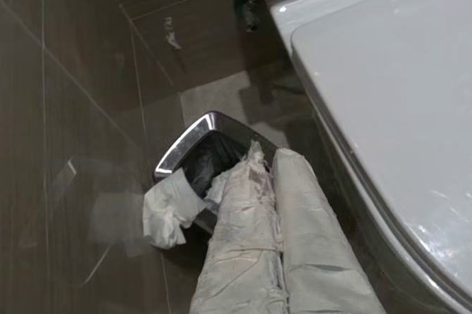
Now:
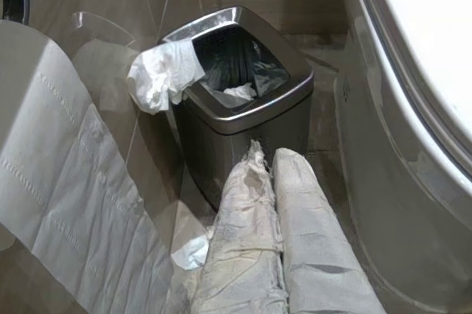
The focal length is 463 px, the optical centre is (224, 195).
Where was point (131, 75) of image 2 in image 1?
[146, 227]
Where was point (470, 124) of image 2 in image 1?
[443, 261]
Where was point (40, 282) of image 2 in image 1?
out of view
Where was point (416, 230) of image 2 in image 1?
hidden
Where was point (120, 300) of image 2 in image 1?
out of view
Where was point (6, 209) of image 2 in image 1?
out of view
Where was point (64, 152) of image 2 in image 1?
out of view
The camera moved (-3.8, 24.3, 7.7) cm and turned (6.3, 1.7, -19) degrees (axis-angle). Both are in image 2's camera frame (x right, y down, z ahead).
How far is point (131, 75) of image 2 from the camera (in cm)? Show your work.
Match in image 1: (146, 227)
Lens distortion: small
Without the rotation = (146, 227) rotated by (-6.3, -1.7, 19) degrees = (116, 248)
Shift in y = 248 - 75 = 173 px
Pixels from centre = 248 - 195 = 53 px
Depth = (focal length * move down - pixels from centre * move ahead) / shift = (463 * 24.3 - 53 * 7.7) / 173 = (11250.9 - 408.1) / 173 = 10842.8 / 173 = 62.7 cm
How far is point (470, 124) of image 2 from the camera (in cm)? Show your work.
Match in image 1: (443, 261)
Lens distortion: small
Without the rotation = (443, 261) rotated by (-6.3, -1.7, 19) degrees = (391, 379)
Shift in y = 379 - 124 = 255 px
Pixels from centre = 379 - 195 = 184 px
Depth = (focal length * move down - pixels from centre * move ahead) / shift = (463 * 24.3 - 184 * 7.7) / 255 = (11250.9 - 1416.8) / 255 = 9834.1 / 255 = 38.6 cm
